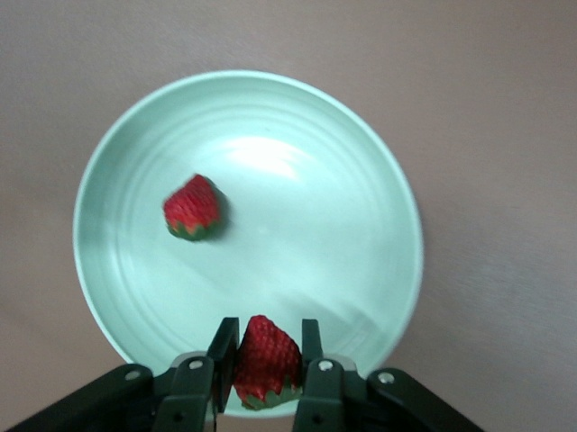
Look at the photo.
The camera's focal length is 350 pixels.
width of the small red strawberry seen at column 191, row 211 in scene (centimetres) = 3.3
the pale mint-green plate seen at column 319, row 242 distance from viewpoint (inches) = 8.3
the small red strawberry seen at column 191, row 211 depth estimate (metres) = 0.190
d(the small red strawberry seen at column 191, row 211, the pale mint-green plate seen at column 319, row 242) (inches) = 3.0
